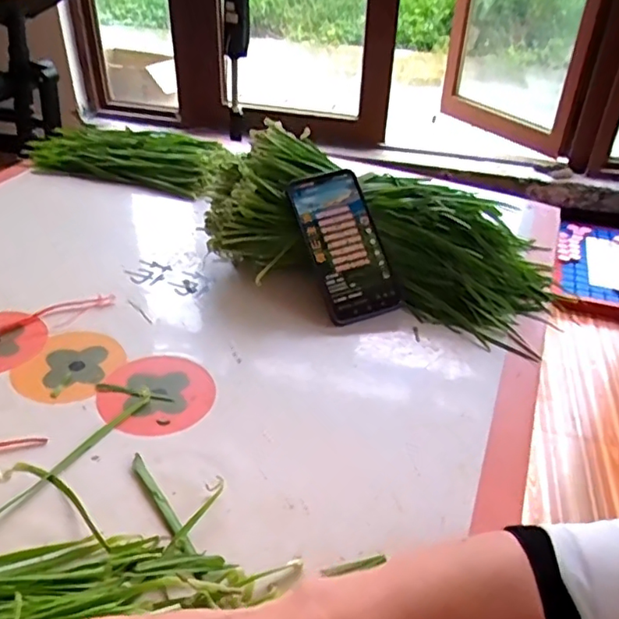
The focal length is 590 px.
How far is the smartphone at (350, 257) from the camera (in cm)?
60.7
